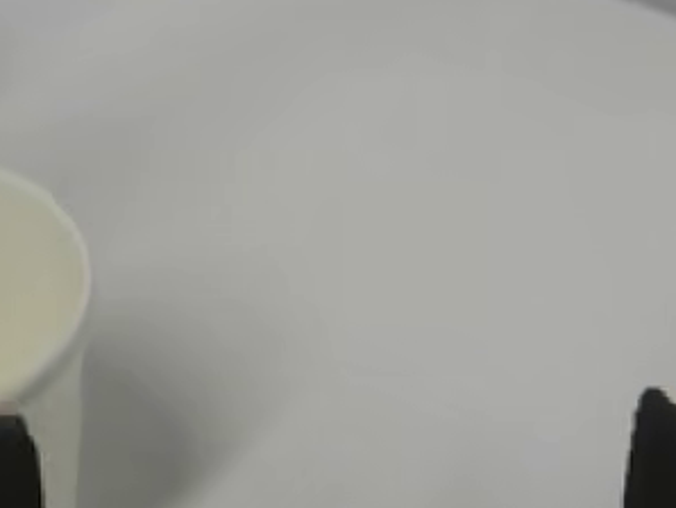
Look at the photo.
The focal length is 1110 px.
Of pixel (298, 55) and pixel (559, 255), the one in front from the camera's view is pixel (559, 255).
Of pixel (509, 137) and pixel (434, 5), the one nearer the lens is pixel (509, 137).
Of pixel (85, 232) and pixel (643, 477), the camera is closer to pixel (643, 477).
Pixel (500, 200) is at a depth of 360 mm.
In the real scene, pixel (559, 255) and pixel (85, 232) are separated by 145 mm, point to point.
